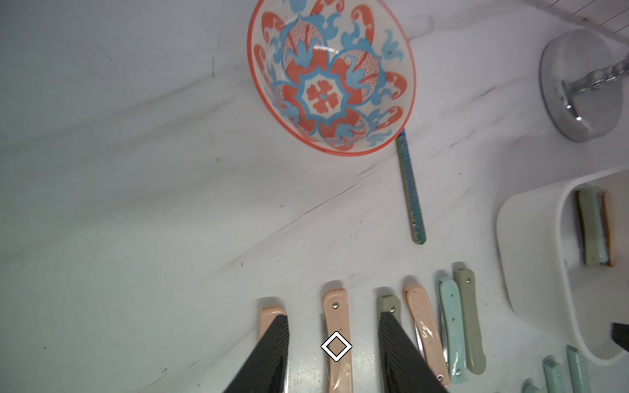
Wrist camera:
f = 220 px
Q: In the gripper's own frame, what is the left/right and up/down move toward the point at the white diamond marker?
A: Right: 1 centimetre / down: 9 centimetres
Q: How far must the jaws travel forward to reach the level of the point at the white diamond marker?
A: Approximately 5 centimetres
